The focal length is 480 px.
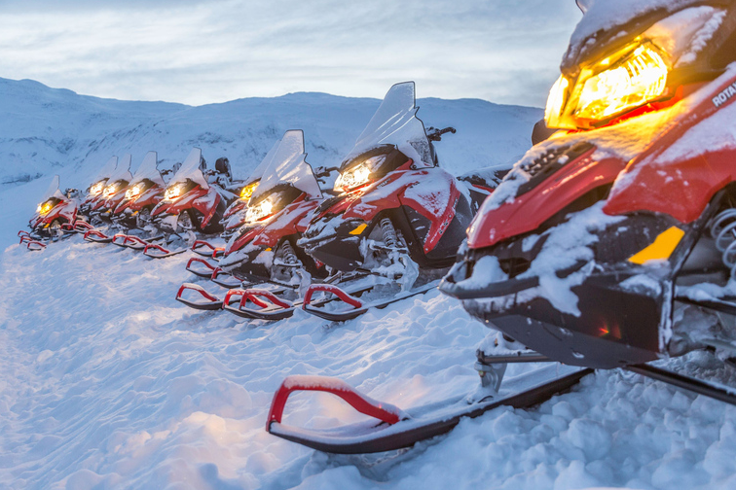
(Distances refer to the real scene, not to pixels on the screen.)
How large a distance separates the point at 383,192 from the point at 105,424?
258 centimetres

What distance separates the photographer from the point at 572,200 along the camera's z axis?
1352mm

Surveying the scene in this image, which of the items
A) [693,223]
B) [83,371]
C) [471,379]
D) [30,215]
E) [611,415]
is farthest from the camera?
[30,215]

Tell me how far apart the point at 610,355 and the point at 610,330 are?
98 mm

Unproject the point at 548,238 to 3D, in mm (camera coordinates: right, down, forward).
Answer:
(508, -18, 1348)

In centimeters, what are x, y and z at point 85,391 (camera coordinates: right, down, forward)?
(-202, 105, 343)

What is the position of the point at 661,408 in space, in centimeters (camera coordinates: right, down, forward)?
(98, 55, 160)

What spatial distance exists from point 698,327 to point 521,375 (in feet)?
2.42

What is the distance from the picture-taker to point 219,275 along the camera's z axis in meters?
6.57

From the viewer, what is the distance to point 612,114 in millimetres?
1472

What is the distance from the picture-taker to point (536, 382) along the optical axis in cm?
192

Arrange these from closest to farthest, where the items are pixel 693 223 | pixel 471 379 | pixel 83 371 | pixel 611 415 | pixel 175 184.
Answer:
1. pixel 693 223
2. pixel 611 415
3. pixel 471 379
4. pixel 83 371
5. pixel 175 184

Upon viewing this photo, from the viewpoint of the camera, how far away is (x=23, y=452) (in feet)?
8.80

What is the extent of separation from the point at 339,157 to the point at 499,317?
3399cm

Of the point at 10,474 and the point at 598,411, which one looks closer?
the point at 598,411

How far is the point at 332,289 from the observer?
364 cm

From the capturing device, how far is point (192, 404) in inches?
98.3

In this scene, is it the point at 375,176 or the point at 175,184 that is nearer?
the point at 375,176

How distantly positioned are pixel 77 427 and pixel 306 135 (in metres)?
34.8

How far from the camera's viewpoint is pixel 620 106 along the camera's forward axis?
1.46 meters

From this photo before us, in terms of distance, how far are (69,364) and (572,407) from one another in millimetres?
4171

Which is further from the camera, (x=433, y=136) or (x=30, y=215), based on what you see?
(x=30, y=215)

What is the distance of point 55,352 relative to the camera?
4.67 meters
